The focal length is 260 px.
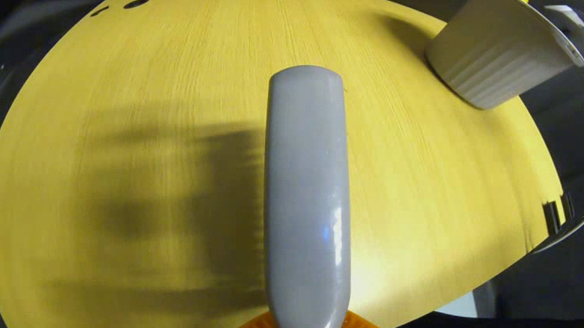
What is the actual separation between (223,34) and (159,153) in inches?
7.09

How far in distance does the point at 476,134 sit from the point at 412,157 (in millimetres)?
143

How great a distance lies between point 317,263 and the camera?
0.259ft

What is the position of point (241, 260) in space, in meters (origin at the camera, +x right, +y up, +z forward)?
(-0.036, -0.074, 0.158)

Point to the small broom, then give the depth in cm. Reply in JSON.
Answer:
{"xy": [307, 208], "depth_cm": 8.6}

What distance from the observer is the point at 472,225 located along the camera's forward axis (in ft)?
0.682

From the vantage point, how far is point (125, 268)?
0.139m

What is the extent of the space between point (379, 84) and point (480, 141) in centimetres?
16.4

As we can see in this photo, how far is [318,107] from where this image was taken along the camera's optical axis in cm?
9.9

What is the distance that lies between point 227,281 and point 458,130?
30.9cm

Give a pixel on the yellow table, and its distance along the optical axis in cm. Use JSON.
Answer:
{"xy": [139, 145], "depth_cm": 17.8}

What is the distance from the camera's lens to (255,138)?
0.198m

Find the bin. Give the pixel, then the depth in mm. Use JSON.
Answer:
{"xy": [495, 52], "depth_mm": 198}

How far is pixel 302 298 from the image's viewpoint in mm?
75

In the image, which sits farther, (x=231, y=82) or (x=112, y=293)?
(x=231, y=82)

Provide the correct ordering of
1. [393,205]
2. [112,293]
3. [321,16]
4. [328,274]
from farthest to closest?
1. [321,16]
2. [393,205]
3. [112,293]
4. [328,274]

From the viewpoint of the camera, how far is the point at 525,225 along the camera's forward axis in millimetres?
228

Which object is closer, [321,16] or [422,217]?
[422,217]

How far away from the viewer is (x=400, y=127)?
0.777ft

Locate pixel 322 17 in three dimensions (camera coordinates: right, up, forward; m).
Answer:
(0.037, 0.239, 0.299)
